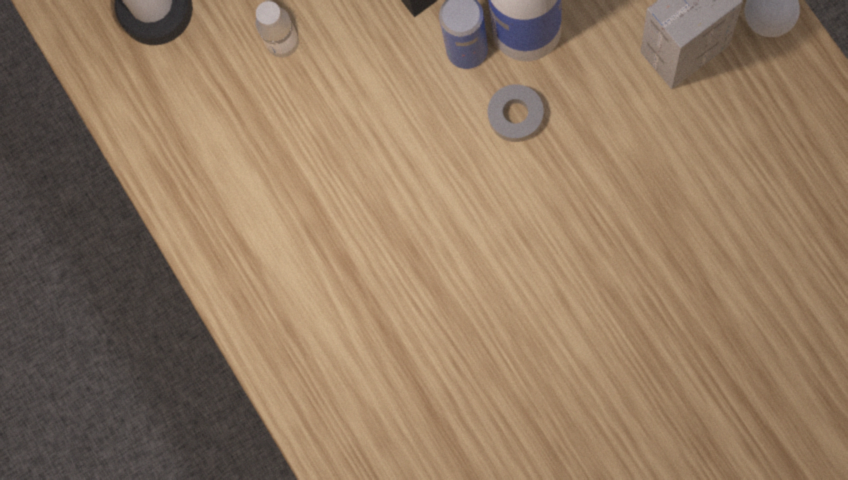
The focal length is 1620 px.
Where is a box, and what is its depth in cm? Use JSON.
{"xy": [687, 35], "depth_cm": 187.7}
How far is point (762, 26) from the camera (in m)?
1.99
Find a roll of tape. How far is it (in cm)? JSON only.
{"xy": [522, 127], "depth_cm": 201.6}
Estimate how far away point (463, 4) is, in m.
1.94
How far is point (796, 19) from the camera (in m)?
1.99
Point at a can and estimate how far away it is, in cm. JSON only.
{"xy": [464, 32], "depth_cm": 192.8}
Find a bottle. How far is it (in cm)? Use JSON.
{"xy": [276, 29], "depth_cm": 199.7}
